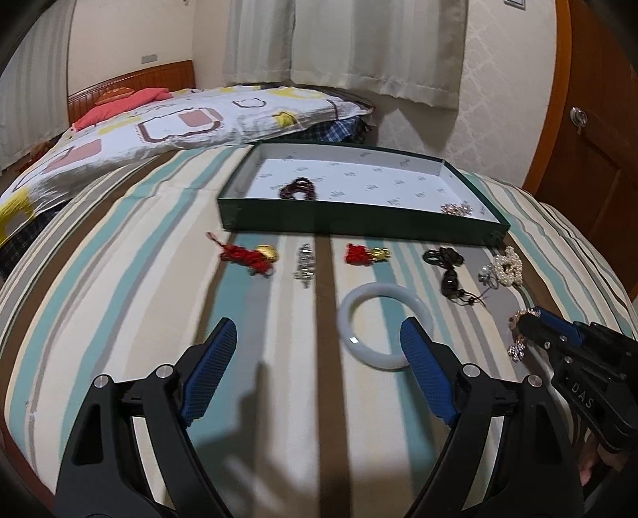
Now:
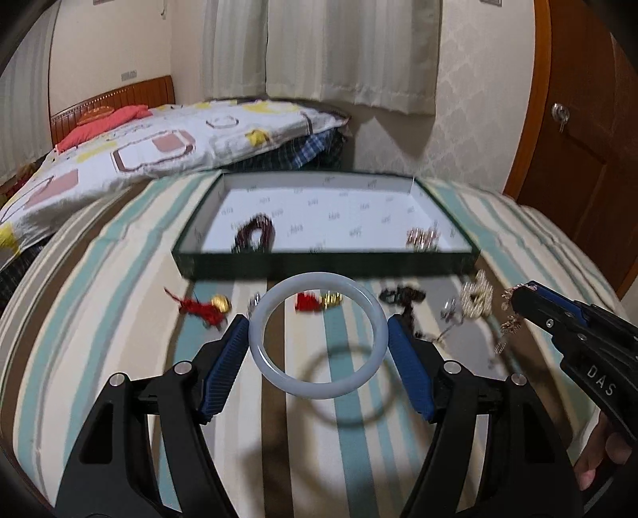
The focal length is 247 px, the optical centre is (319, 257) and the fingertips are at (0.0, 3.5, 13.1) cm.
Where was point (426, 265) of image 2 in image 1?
[462, 233]
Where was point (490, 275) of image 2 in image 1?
[518, 251]
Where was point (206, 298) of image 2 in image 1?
[251, 247]
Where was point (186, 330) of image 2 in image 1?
[228, 277]
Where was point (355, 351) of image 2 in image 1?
[405, 301]
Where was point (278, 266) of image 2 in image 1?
[323, 224]
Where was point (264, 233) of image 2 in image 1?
[307, 195]
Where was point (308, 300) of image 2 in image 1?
[358, 253]
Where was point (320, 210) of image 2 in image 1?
[358, 181]
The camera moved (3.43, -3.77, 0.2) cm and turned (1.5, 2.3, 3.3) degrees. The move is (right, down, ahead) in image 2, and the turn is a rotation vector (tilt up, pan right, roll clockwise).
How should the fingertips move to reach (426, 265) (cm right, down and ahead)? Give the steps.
In image 1: (462, 233)
Lens distortion: too large to triangulate
Depth by eye ≈ 24.2 cm
Right of the camera ≈ 11.2 cm
Down from the camera ≈ 0.9 cm
Offset = (right, down, depth) − fingertips = (11.2, 0.9, 24.2) − (0.0, 3.5, 13.1) = (11.2, -2.6, 11.1) cm
Between the fingers? no
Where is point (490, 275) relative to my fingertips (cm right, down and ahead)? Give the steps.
In image 1: (518, 251)
Lens distortion: too large to triangulate
Depth by eye ≈ 25.6 cm
Right of the camera ≈ 21.6 cm
Down from the camera ≈ 2.4 cm
Offset = (right, down, depth) − fingertips = (21.6, 2.4, 25.6) − (0.0, 3.5, 13.1) = (21.6, -1.1, 12.5) cm
Between the fingers? no
